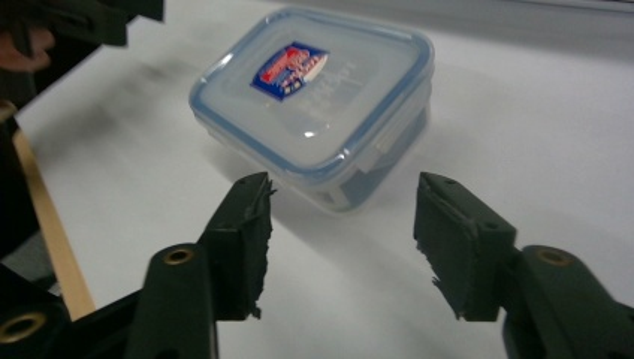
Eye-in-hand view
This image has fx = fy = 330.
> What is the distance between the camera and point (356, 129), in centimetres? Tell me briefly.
The depth at point (356, 129) is 13.4 centimetres.
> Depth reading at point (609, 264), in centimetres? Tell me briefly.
The distance between the lens and point (609, 264) is 12.2 centimetres.
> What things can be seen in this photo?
A lidded container, a white table, black gripper jaws, part of a hand
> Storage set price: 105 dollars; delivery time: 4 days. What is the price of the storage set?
105 dollars
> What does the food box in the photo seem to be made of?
It seems to be made of clear plastic.
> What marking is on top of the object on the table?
A red, white and blue label
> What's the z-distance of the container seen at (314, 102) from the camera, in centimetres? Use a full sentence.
Measured from the camera, the container seen at (314, 102) is 15.0 centimetres away.
